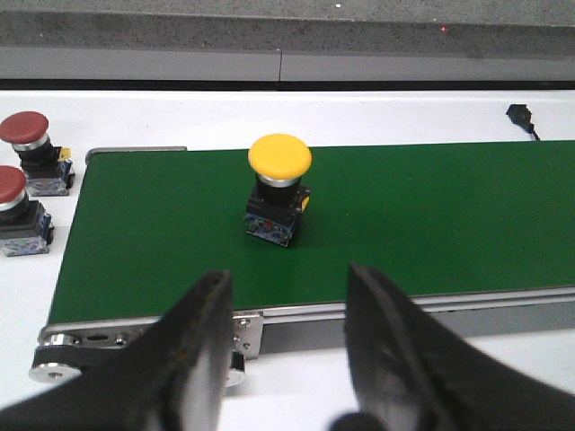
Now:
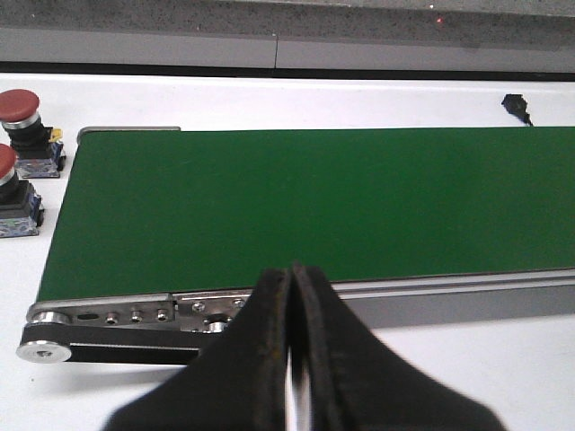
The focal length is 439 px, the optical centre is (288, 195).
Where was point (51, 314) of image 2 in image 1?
[62, 336]
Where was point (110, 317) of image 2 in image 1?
[119, 338]
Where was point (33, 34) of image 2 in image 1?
[42, 53]
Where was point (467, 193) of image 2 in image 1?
[470, 210]
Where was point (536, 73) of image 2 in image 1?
[541, 81]
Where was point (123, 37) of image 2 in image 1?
[130, 54]
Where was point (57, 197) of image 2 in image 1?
[67, 215]
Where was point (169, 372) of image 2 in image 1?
hidden
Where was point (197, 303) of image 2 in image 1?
hidden
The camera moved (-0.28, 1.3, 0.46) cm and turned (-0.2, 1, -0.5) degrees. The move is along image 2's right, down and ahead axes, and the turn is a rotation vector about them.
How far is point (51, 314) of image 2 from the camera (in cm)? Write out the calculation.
Same point in image 1: (62, 336)
Lens distortion: small
With the camera's turn undone = (62, 336) rotated by (0.2, -1, 0.5) degrees = (51, 334)
Parallax in y = 334 - 314 = 20 px
Pixels from centre = 334 - 195 = 139 px
Depth = (focal length · move down - pixels from centre · move ahead) / parallax = (439 · 1.3 - 139 · 0.46) / 20 = (570.7 - 63.94) / 20 = 506.76 / 20 = 25.3 cm
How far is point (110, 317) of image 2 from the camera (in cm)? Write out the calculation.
Same point in image 1: (119, 338)
Lens distortion: small
With the camera's turn undone = (119, 338) rotated by (0.2, -1, 0.5) degrees = (109, 336)
Parallax in y = 336 - 317 = 19 px
Pixels from centre = 336 - 195 = 141 px
Depth = (focal length · move down - pixels from centre · move ahead) / parallax = (439 · 1.3 - 141 · 0.46) / 19 = (570.7 - 64.86) / 19 = 505.84 / 19 = 26.6 cm
